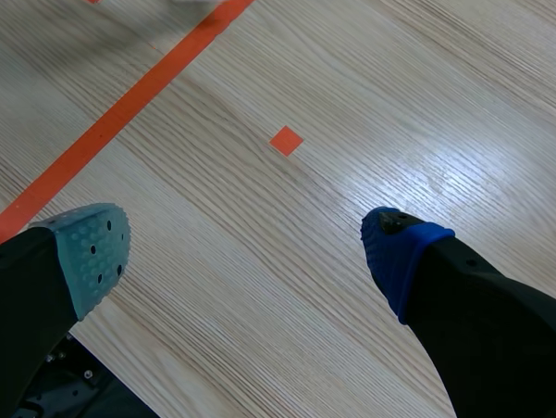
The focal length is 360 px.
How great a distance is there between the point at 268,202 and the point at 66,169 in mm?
160

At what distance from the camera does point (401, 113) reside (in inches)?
11.94

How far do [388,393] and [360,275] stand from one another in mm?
83

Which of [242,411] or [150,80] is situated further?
[150,80]

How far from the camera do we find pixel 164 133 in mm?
291

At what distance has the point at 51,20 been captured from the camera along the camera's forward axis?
0.31 meters

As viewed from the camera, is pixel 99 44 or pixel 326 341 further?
pixel 99 44

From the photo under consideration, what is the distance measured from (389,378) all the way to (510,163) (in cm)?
19.8

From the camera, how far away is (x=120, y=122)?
0.29 meters

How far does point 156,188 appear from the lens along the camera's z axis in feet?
0.92

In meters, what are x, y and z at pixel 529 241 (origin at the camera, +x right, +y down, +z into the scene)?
(0.198, 0.025, 0.280)

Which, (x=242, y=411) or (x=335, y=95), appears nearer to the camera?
(x=242, y=411)

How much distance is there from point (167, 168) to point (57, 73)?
129 mm

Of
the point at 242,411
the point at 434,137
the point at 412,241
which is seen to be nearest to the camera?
the point at 412,241

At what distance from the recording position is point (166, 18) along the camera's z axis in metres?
0.32

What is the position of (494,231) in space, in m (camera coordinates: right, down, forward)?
(0.170, 0.017, 0.282)

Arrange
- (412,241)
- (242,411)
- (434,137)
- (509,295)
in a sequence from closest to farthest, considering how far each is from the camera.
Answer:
(509,295)
(412,241)
(242,411)
(434,137)

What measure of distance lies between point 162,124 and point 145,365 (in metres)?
0.18

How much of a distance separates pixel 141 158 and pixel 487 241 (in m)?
0.28

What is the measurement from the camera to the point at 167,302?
260mm

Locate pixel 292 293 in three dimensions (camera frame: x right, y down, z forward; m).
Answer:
(0.011, 0.062, 0.265)

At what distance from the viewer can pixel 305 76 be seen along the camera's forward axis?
308 millimetres

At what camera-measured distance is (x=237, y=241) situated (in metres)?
0.27
